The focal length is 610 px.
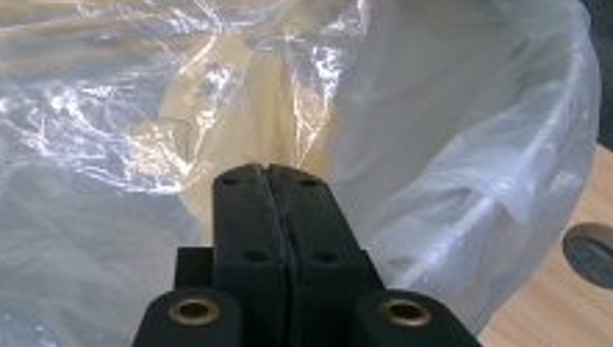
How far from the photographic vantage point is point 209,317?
0.235ft

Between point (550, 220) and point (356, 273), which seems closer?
point (356, 273)

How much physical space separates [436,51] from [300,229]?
12.7 cm

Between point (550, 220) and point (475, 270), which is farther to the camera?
point (550, 220)

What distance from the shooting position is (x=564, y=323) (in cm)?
38.1

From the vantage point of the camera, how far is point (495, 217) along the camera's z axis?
12.4cm

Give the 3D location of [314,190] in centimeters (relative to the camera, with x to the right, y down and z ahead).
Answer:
(0.1, 0.3, 11.7)

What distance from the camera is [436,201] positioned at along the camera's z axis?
0.125 meters

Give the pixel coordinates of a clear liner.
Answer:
(486, 84)

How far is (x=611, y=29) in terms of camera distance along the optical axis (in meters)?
1.586

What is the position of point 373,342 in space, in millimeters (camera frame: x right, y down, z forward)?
(7, 19, 70)

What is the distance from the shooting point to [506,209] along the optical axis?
125mm

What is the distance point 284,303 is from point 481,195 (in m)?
0.056

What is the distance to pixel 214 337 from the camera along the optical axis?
6.7 cm

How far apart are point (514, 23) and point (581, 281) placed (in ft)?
0.917

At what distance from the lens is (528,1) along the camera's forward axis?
167mm

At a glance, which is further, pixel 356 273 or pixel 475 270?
pixel 475 270

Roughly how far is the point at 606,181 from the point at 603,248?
58 millimetres
